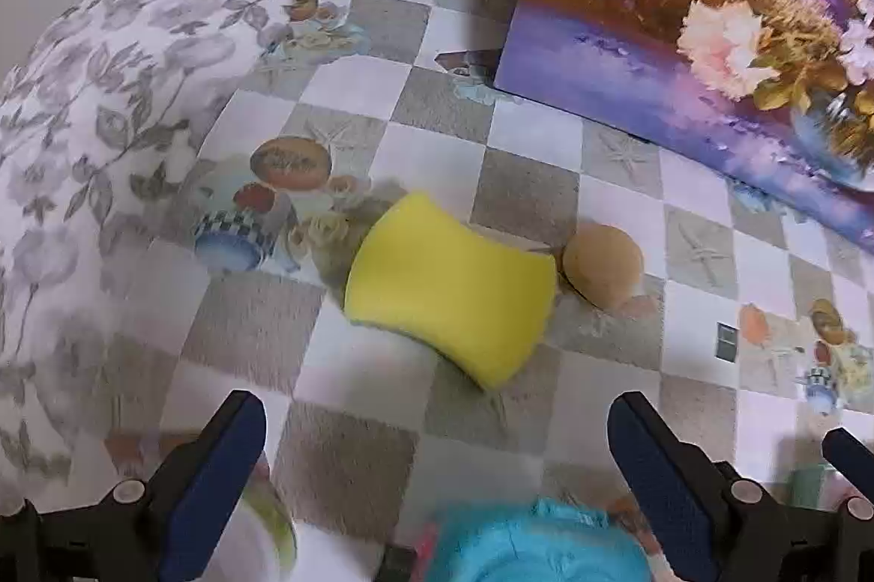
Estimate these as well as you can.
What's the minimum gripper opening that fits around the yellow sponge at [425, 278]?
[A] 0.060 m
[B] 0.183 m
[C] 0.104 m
A
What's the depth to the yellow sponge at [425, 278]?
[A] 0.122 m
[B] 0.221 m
B
